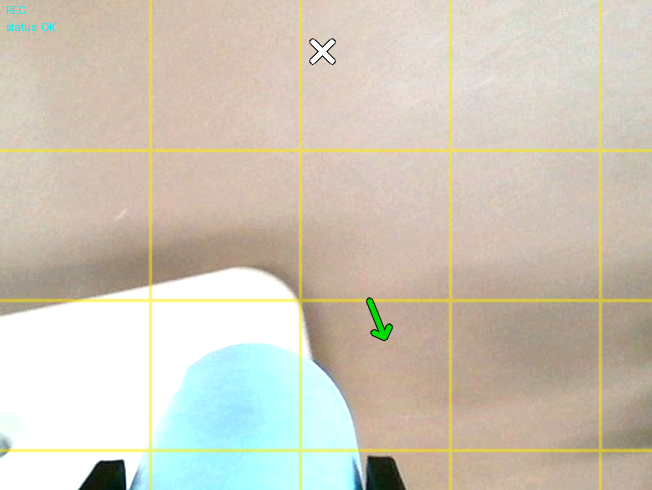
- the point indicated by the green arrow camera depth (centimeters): 33.5
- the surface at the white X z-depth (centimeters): 30.9
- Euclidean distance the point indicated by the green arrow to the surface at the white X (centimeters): 16.1
